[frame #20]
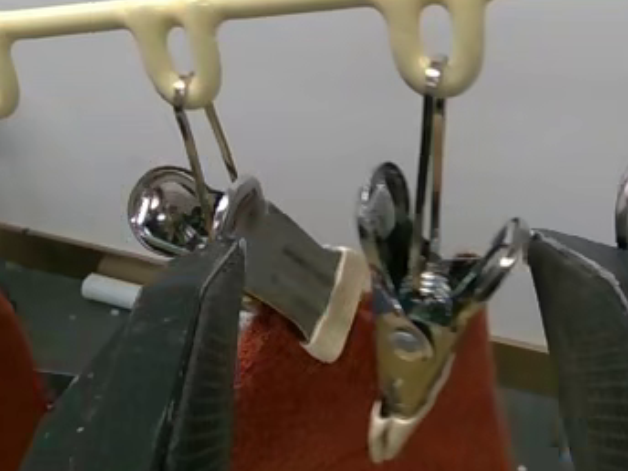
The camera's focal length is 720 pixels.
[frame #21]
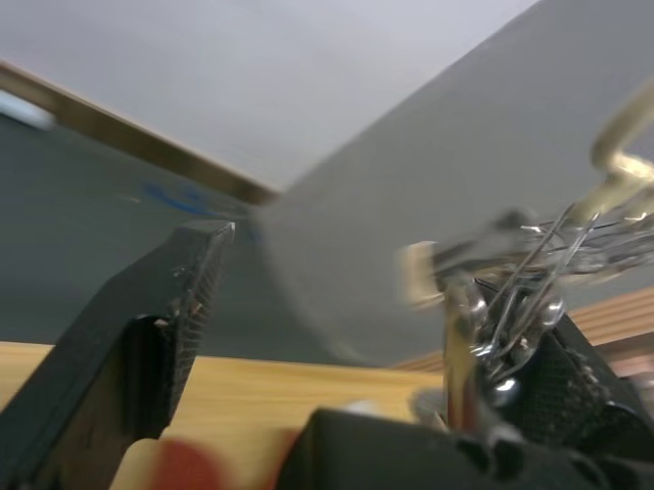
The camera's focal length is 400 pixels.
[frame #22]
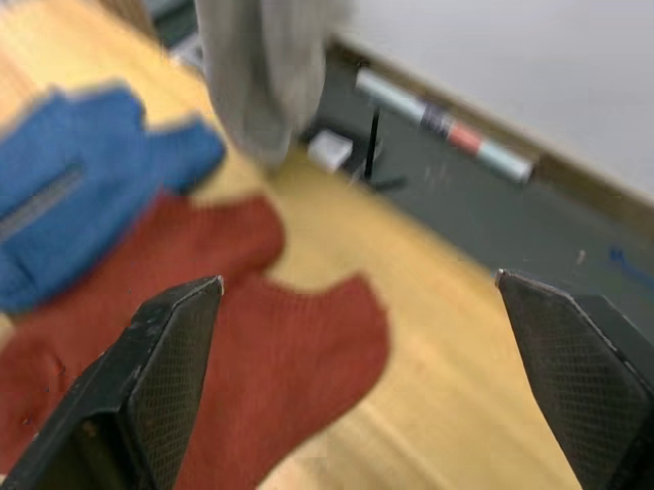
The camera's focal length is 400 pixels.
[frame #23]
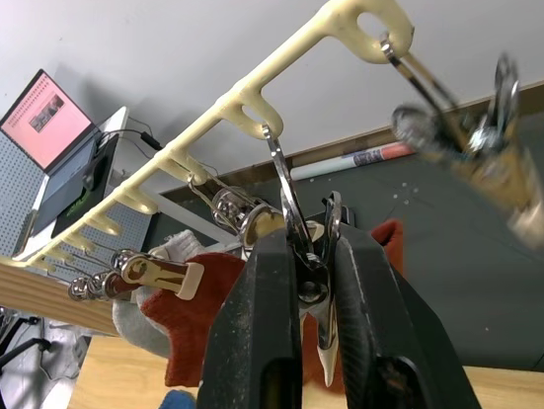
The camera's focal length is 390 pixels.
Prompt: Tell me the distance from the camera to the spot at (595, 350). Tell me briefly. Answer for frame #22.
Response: The depth of the spot at (595, 350) is 66 mm.

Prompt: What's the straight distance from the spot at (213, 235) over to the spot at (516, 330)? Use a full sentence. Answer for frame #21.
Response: The direct distance between the spot at (213, 235) and the spot at (516, 330) works out to 62 mm.

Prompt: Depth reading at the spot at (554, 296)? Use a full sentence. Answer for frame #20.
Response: The spot at (554, 296) appears at a camera distance of 98 mm.

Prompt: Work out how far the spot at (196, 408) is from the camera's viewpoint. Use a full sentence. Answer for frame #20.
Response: The distance between the lens and the spot at (196, 408) is 73 mm.

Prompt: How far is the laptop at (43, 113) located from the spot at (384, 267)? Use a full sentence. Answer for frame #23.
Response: The real-world distance between the laptop at (43, 113) and the spot at (384, 267) is approximately 1394 mm.

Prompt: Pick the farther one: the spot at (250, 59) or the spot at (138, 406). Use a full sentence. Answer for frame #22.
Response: In terms of distance to the camera, between the spot at (250, 59) and the spot at (138, 406) the larger belongs to the spot at (250, 59).

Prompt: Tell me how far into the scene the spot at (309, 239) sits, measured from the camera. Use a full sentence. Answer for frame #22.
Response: The photo places the spot at (309, 239) at a depth of 272 mm.

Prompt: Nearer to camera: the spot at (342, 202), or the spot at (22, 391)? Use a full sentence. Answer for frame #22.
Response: In the comparison between the spot at (342, 202) and the spot at (22, 391), the closer to the camera is the spot at (22, 391).

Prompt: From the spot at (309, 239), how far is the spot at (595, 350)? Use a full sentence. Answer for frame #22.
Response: The 3D distance between the spot at (309, 239) and the spot at (595, 350) comes to 214 mm.

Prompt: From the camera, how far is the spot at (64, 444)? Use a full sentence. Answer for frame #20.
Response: Judging by eye, the spot at (64, 444) is 67 mm from the camera.

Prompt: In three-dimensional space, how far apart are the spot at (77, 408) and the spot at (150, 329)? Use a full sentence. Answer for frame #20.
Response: The real-world distance between the spot at (77, 408) and the spot at (150, 329) is approximately 11 mm.

